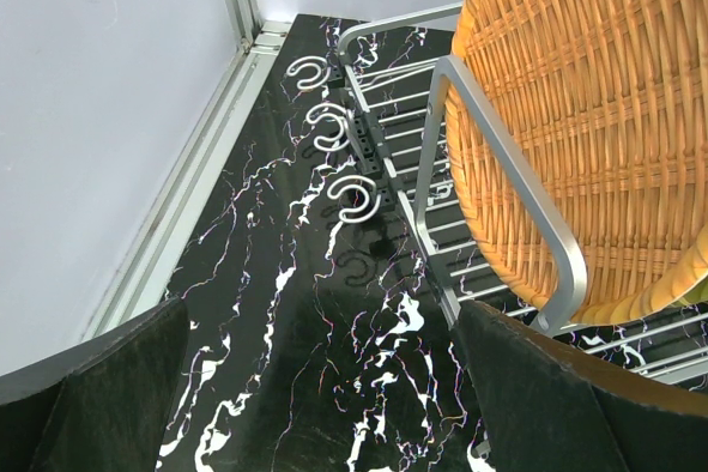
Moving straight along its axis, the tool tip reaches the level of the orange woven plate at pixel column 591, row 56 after 9.6 cm.
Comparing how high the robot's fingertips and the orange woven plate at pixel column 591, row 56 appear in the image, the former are lower.
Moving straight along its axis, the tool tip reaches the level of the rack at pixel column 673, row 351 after 11.4 cm.
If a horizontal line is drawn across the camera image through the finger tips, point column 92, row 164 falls above it.
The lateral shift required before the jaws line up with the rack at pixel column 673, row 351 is 29.6 cm right.
